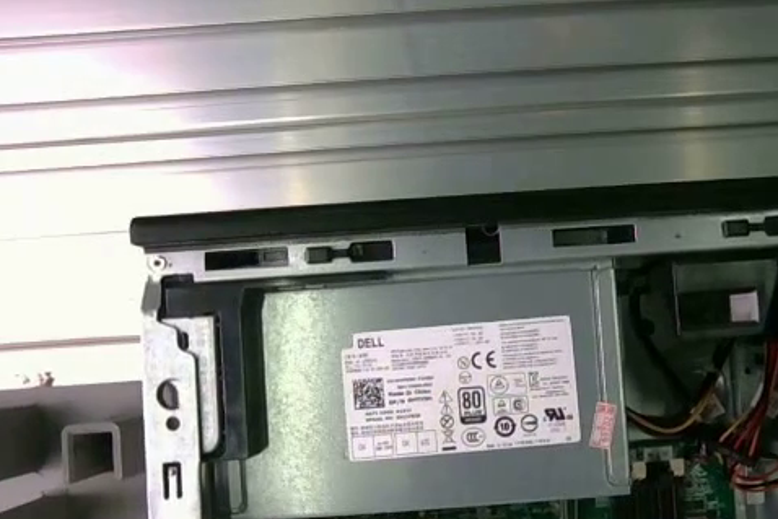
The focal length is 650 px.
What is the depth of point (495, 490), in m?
0.215
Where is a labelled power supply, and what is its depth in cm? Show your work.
Location: (435, 391)
Opposite edges: (265, 405), (620, 378)
Apparent size = sqrt((620 - 265)^2 + (405 - 378)^2) = 356 px
Physical size ≈ 11.9 cm
Distance = focal length * physical size / apparent size = 650 * 11.9 / 356 = 21.7 cm
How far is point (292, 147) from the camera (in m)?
0.379
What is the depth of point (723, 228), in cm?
20.9
